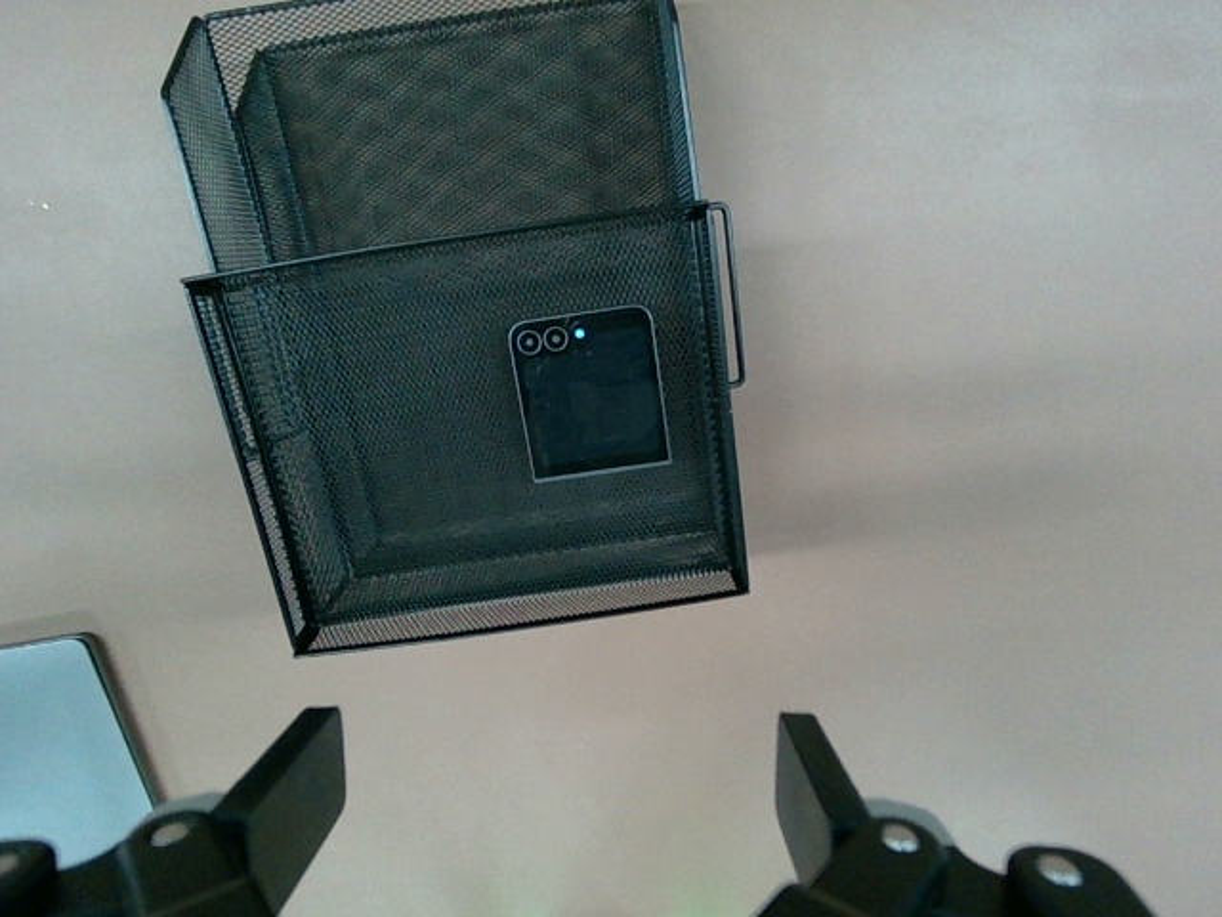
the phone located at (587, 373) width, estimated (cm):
7.1
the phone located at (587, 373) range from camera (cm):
36.5
